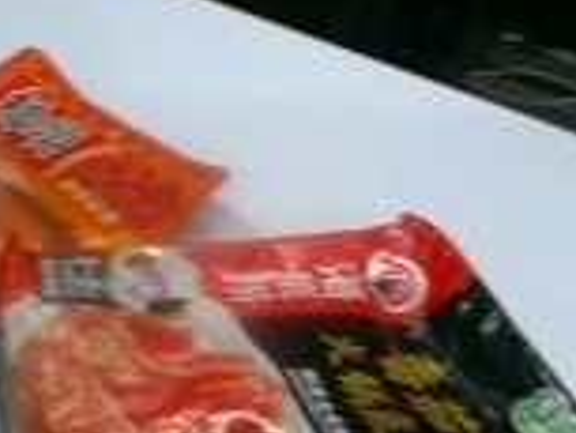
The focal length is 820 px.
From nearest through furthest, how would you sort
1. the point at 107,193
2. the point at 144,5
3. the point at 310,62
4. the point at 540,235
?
the point at 107,193
the point at 540,235
the point at 310,62
the point at 144,5

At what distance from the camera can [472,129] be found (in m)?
0.525

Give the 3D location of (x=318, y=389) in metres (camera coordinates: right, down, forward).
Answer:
(0.010, 0.062, 0.293)

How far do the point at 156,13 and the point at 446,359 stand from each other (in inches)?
15.96

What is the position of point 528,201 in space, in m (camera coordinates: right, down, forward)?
(0.127, -0.007, 0.465)

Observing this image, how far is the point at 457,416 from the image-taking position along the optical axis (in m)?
0.300

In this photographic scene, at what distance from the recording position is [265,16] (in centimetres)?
163.4

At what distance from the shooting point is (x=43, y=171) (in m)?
0.412

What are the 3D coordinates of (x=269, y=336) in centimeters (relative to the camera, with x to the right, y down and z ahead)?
(-0.8, 4.6, 31.1)

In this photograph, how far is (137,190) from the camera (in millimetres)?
399

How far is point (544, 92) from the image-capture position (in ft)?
6.953

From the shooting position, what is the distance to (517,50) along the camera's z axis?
2302 mm

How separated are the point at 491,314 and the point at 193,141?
0.212m

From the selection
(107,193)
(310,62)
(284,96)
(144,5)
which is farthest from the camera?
(144,5)

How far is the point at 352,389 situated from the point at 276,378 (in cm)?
2.8

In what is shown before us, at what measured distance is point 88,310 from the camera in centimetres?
29.4

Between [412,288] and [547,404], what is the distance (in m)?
0.078

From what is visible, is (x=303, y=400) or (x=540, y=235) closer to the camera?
(x=303, y=400)

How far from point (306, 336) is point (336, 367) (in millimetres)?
17

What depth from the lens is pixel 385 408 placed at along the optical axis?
291 mm

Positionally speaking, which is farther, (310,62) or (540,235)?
(310,62)

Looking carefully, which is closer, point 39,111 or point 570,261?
point 570,261

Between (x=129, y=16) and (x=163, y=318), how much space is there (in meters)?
0.370
